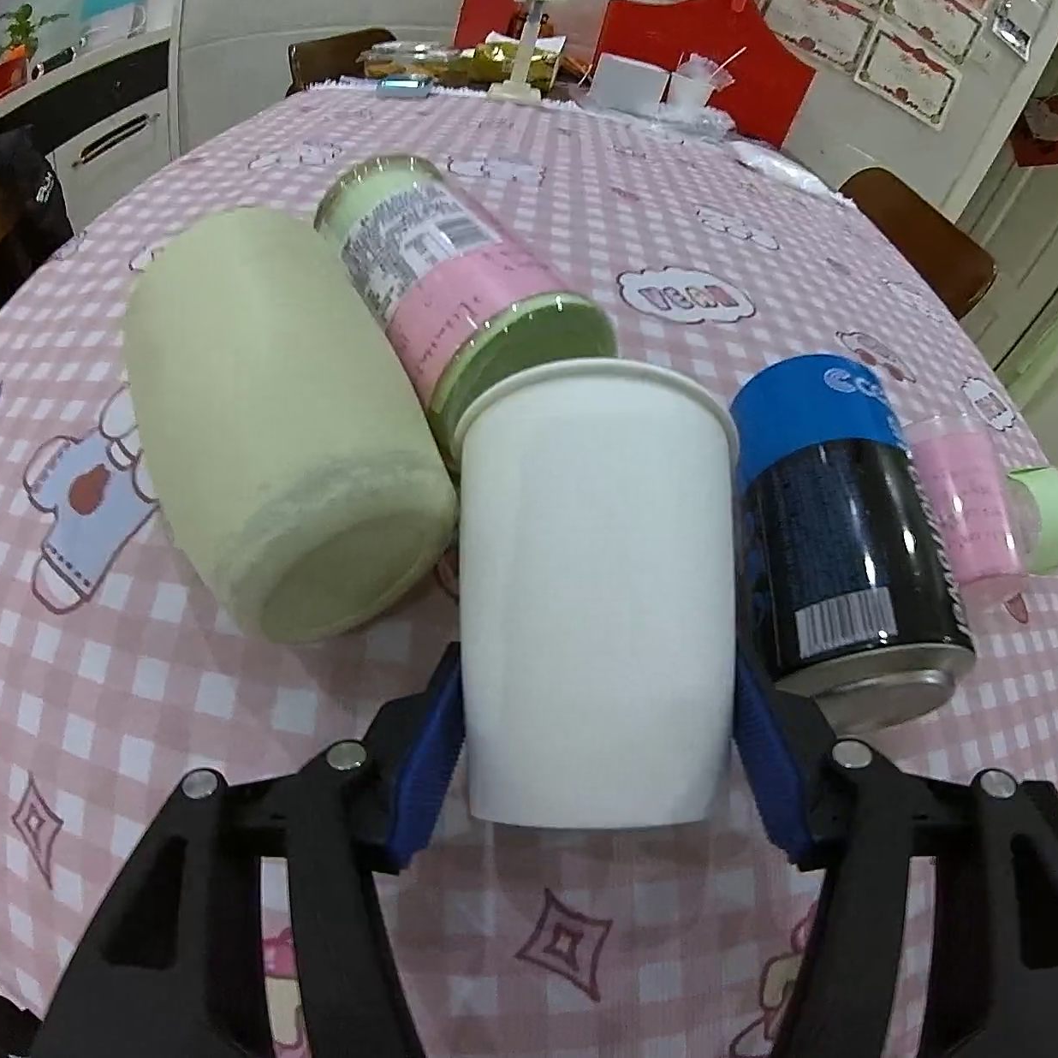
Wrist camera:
### Tallying items from right to left across the image, does the white paper cup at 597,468 get tallied before the cream cylinder at 293,460?
yes

### Which way could the white paper cup slide in the image and risk hitting the cream cylinder at 293,460, right or left?
left

